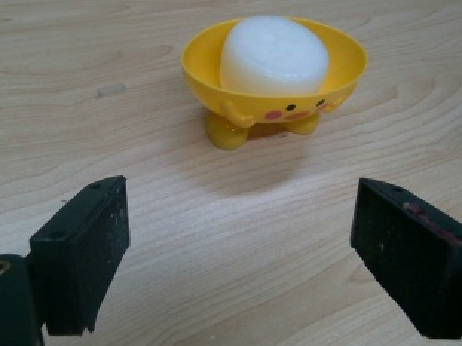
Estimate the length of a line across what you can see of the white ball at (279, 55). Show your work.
Actual size ≈ 6.3 cm
Endpoints: (222, 55), (327, 55)
Size in the image = 327 - 222 = 105 px
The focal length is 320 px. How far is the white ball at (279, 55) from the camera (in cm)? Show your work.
Distance from the camera = focal length × actual size / size in the image = 320 × 6.3 / 105 = 19.2 cm
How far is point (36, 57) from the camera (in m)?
0.24
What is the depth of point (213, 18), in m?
0.30
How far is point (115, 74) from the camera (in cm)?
24.5
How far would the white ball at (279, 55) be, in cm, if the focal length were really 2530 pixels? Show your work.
Distance from the camera = focal length × actual size / size in the image = 2530 × 6.3 / 105 = 151.8 cm
